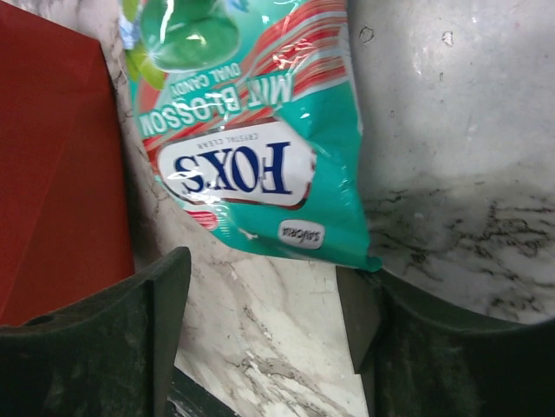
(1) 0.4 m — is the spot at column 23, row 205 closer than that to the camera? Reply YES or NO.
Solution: YES.
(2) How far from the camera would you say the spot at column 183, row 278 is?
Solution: It's about 0.134 m away.
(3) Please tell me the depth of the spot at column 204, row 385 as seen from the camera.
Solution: The depth is 0.340 m.
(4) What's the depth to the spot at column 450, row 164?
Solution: About 0.115 m.
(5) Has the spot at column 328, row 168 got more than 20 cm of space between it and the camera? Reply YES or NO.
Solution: NO.
